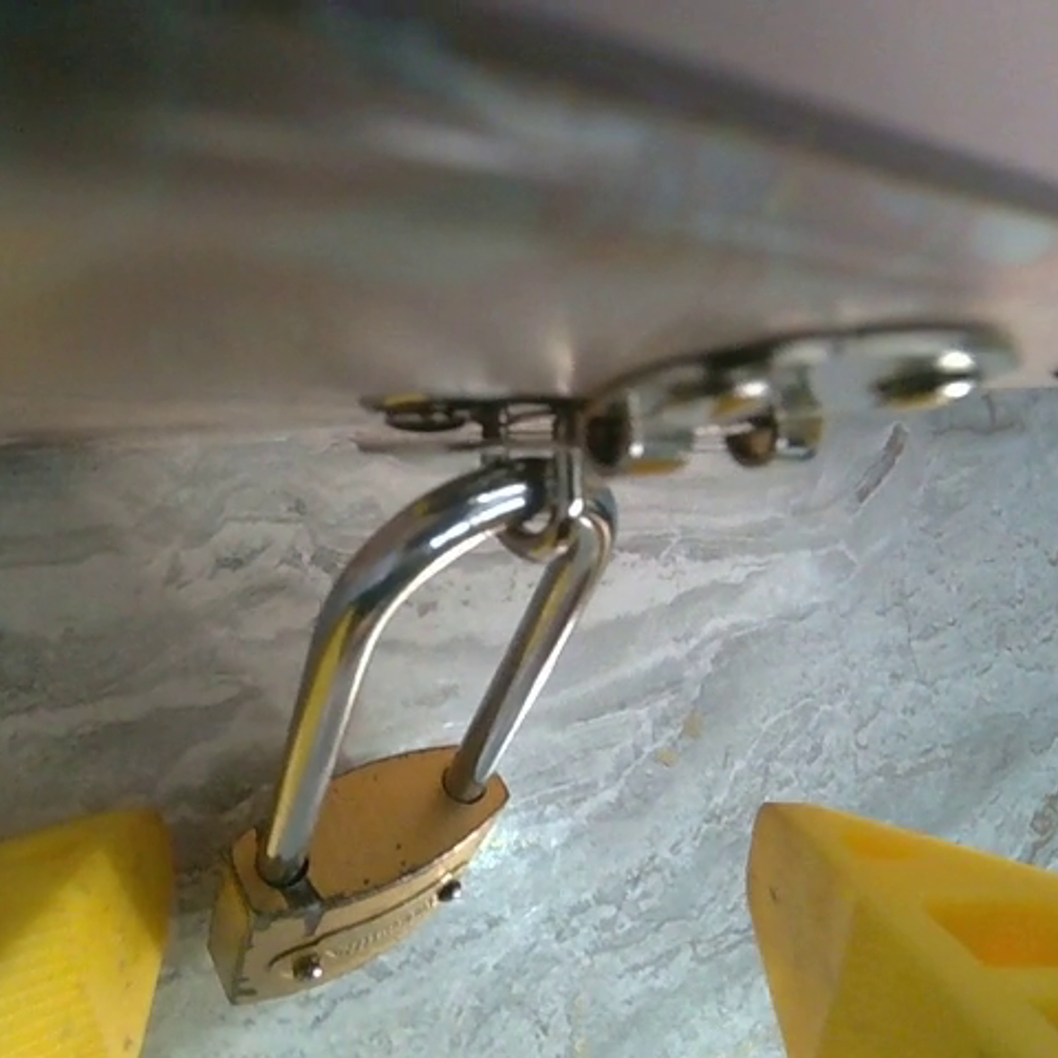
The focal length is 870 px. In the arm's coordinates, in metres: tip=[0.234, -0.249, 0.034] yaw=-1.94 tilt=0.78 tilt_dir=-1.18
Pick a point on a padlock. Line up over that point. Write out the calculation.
Padlock: pixel (358, 869)
Spot straight below the gripper: (437, 846)
Offset right in the image ≈ -0.011 m
Offset up in the image ≈ 0.000 m
Image right, in the arm's axes = (cos(yaw), sin(yaw)) = (cos(-1.94), sin(-1.94)) = (-0.361, -0.933)
Image up, in the arm's axes = (-sin(yaw), cos(yaw)) = (0.933, -0.361)
Move = offset right × image right + offset up × image up = -0.011 × (-0.361, -0.933) + 0.000 × (0.933, -0.361) = (0.004, 0.010) m
Target = tip + move = (0.234, -0.249) + (0.004, 0.010) = (0.238, -0.239) m
Distance to move = √(0.004² + 0.010²) = 0.011 m
Lined up to begin with (within 0.02 m)? 0.011 < 0.02, so yes
